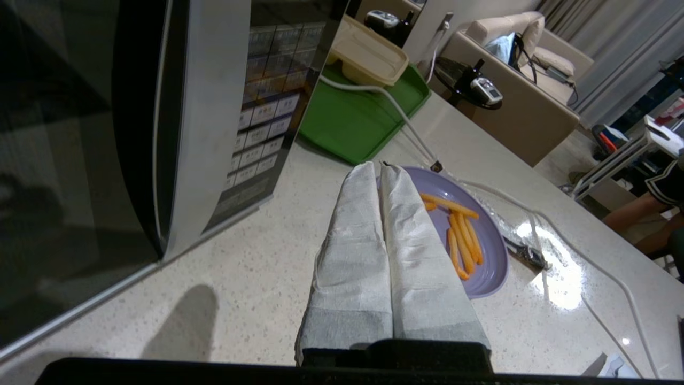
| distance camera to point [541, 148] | 55.2in. |
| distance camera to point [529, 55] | 68.4in. |
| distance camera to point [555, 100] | 51.3in. |
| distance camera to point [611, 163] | 61.6in. |
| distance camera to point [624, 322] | 18.9in. |
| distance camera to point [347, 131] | 19.6in. |
